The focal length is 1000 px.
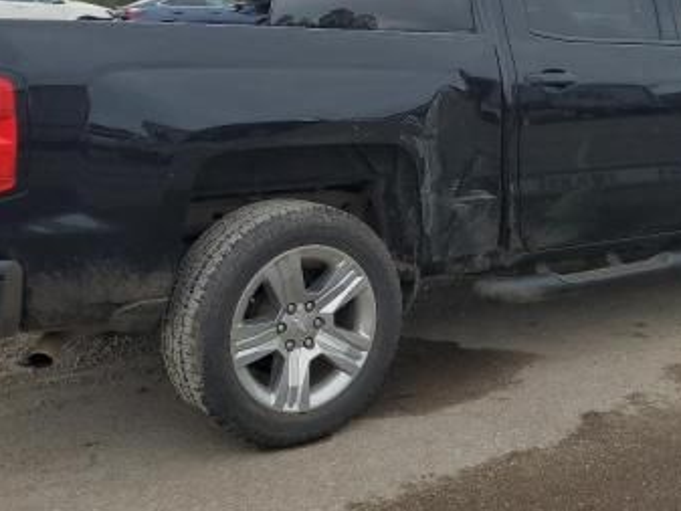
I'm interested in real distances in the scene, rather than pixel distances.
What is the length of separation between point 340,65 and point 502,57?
73cm

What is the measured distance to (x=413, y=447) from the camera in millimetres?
3516

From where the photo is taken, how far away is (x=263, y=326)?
11.2 feet

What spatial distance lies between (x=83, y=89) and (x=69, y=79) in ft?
0.16

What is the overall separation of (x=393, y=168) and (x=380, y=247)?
343 mm

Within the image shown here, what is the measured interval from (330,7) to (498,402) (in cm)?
194

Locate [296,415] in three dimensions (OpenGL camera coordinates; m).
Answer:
(-0.15, -0.54, -3.48)

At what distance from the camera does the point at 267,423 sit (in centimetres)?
342

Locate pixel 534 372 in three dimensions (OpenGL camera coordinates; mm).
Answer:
(822, -495, -4238)

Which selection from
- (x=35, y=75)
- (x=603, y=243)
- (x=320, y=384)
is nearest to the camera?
(x=35, y=75)

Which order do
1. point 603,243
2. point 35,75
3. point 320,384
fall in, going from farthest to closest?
point 603,243 → point 320,384 → point 35,75

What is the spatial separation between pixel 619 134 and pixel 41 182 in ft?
7.70

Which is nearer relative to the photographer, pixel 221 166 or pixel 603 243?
pixel 221 166

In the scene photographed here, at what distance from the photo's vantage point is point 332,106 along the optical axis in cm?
342

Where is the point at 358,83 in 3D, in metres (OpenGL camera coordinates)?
(0.06, 0.60, -3.48)

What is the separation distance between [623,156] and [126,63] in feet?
7.03

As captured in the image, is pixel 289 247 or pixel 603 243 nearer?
pixel 289 247

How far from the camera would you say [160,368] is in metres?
4.46

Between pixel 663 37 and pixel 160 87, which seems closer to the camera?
pixel 160 87

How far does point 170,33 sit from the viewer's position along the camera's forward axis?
3159 mm

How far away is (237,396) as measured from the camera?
3332 mm

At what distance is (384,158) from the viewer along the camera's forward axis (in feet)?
12.1

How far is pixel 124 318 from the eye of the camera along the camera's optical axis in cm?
327
